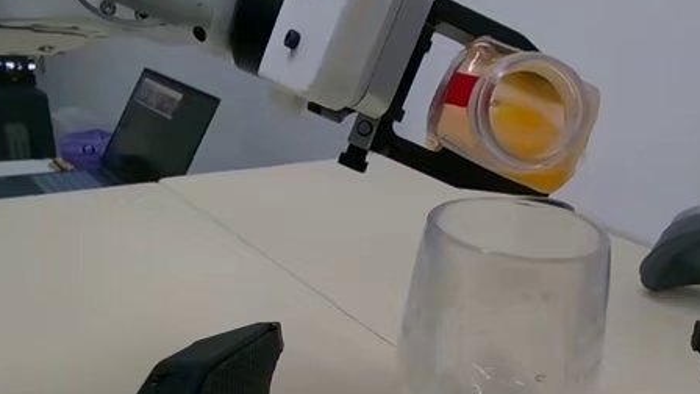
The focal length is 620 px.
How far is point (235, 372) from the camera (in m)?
0.082
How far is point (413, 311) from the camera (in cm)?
20.3
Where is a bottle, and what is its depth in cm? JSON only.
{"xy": [513, 110], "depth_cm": 18.4}
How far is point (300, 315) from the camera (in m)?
0.481
